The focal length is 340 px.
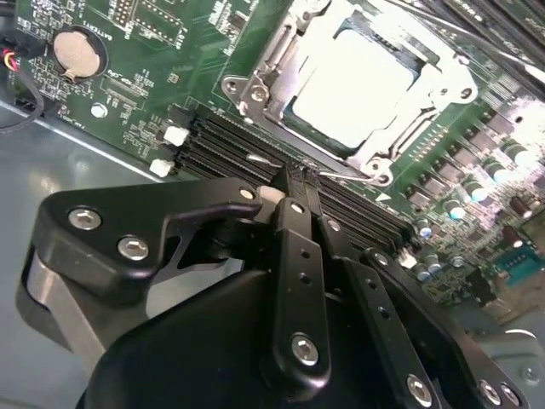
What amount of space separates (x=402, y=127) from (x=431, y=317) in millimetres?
95

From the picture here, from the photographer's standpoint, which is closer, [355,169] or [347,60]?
[347,60]

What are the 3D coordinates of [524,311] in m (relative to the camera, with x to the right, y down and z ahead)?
(0.151, 0.064, 0.198)

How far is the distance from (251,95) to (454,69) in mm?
90

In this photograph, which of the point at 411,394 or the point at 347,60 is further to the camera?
the point at 347,60

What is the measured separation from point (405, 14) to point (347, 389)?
140 millimetres

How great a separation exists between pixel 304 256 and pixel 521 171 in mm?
153

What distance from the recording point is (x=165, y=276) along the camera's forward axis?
0.305ft

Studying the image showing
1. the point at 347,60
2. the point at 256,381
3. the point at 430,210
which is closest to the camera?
the point at 256,381

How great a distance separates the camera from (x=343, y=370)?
0.070 meters

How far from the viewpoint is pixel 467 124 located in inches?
6.45

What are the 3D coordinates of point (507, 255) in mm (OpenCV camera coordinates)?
(148, 33, 209)

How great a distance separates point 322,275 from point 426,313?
36 millimetres

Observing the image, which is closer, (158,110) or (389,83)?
(389,83)

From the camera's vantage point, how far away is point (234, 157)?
178 mm

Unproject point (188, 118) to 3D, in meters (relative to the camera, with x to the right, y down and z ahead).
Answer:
(-0.037, -0.039, 0.153)

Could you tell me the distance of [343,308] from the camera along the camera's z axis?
89 millimetres

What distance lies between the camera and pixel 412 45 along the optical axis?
14.2cm

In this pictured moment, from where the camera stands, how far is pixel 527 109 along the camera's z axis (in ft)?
0.518

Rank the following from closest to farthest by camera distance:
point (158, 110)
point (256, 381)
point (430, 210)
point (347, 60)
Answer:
1. point (256, 381)
2. point (347, 60)
3. point (158, 110)
4. point (430, 210)

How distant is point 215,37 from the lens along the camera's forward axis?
14.7 cm

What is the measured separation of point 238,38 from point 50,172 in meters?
0.106

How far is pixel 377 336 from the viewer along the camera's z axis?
7.4 centimetres
